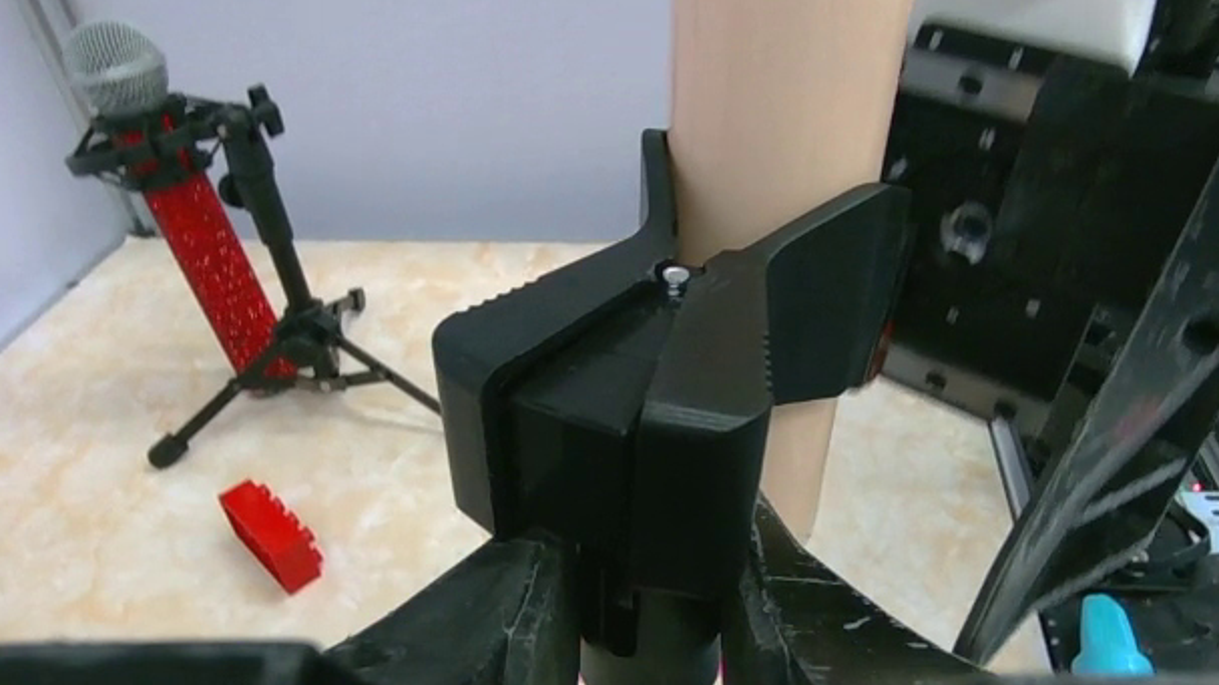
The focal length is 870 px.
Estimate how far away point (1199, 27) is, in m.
0.186
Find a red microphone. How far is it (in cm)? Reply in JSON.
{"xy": [111, 57], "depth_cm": 46.5}
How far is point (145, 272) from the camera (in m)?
0.728
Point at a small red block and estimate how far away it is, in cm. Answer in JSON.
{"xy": [270, 529], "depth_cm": 45.0}
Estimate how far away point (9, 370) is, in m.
0.626
